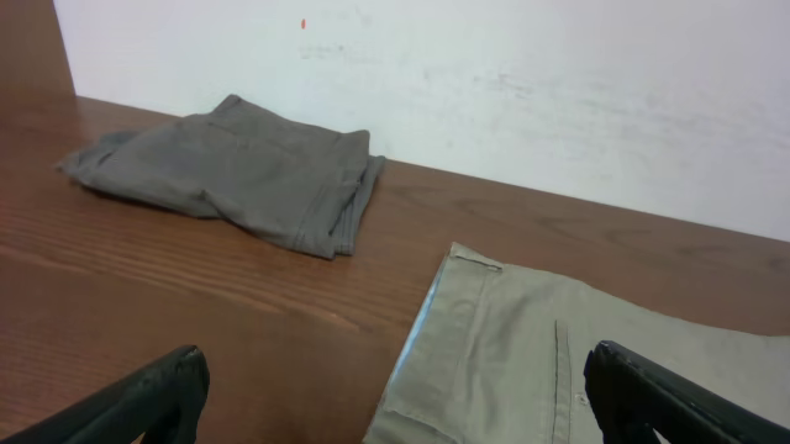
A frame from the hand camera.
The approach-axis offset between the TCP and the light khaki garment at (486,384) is 14.1 cm.
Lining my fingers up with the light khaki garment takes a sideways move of 6.5 cm to the right.
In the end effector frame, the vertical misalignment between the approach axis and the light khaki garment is 16.3 cm down.
